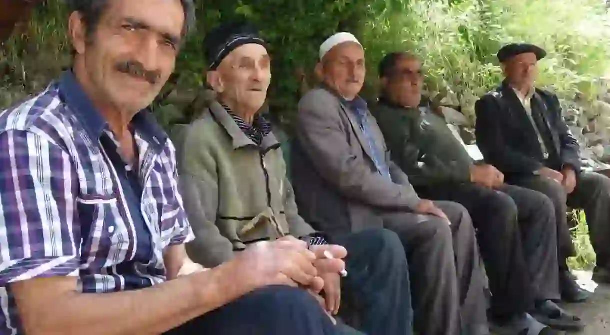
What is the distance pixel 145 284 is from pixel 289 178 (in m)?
1.63

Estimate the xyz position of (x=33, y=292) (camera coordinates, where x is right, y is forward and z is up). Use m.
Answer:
(-0.50, 1.08, -0.23)

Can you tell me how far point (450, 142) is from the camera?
3.61 m

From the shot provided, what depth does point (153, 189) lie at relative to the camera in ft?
4.69

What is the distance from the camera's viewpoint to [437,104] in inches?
209

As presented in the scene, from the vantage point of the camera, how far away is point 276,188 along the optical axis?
2387 millimetres

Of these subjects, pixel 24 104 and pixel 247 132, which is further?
pixel 247 132

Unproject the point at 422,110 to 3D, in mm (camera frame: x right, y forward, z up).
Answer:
(770, 3848, 376)

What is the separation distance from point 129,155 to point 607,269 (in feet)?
12.6

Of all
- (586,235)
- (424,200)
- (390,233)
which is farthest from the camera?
(586,235)

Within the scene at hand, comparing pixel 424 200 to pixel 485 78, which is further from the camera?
pixel 485 78

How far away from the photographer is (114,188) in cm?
126

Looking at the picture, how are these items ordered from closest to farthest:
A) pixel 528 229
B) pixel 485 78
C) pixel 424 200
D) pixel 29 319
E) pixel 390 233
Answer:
1. pixel 29 319
2. pixel 390 233
3. pixel 424 200
4. pixel 528 229
5. pixel 485 78

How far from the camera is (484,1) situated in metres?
6.60

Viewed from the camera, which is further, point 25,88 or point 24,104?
point 25,88

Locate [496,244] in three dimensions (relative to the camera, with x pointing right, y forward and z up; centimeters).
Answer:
(109, 333, -44)

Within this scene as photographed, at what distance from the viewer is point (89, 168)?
1.22 meters

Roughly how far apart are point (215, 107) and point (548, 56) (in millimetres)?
5327

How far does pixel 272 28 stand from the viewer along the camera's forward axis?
3.98 metres

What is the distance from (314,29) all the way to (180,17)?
2.69m

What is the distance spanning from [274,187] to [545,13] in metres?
5.67

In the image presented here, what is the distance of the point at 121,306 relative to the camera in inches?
44.9

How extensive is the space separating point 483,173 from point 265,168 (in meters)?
1.72
